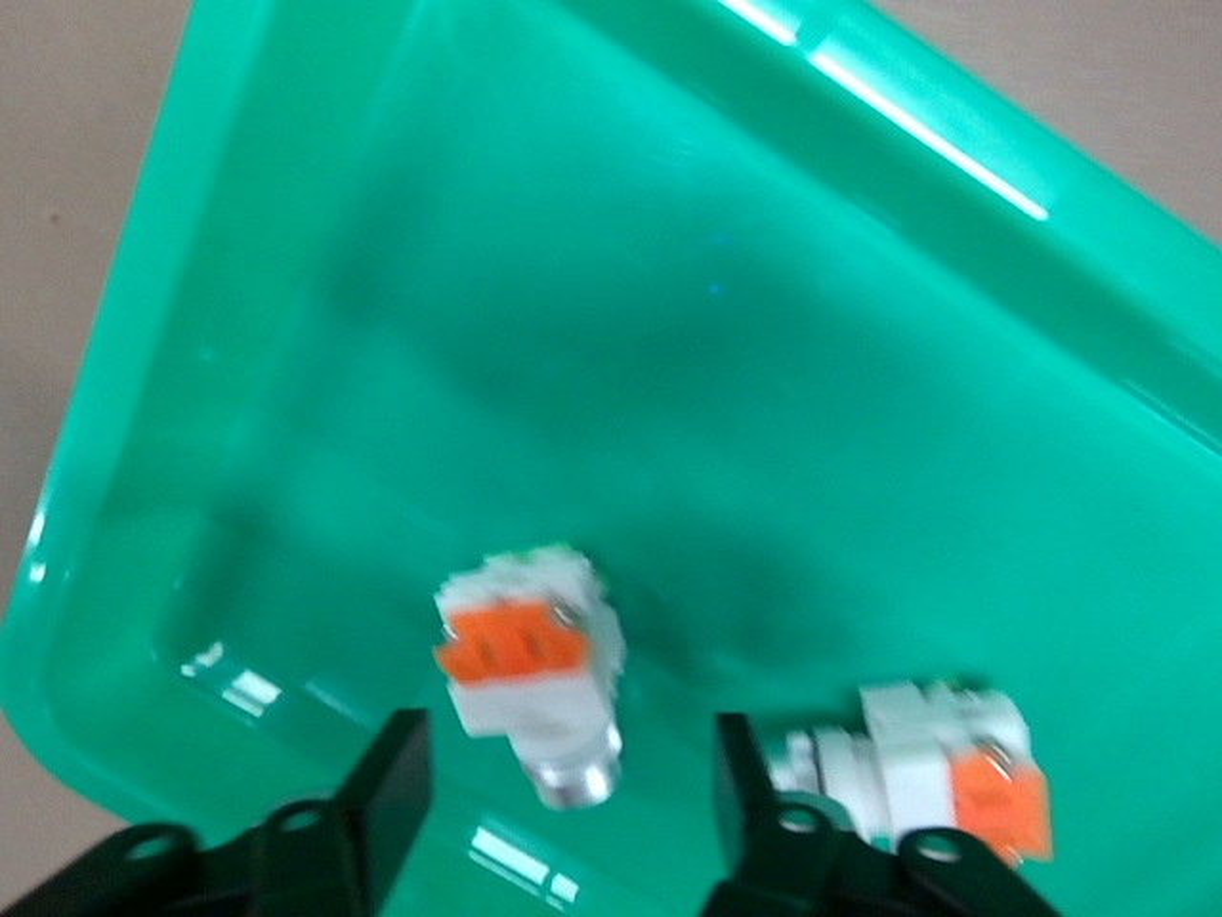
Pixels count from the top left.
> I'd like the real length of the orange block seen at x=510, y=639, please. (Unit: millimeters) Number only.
35
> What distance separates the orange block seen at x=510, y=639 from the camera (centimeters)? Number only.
16.8
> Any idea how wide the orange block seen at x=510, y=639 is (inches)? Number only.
0.7
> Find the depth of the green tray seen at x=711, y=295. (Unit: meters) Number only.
0.163
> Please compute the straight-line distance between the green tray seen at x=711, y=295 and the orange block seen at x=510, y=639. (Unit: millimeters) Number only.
89
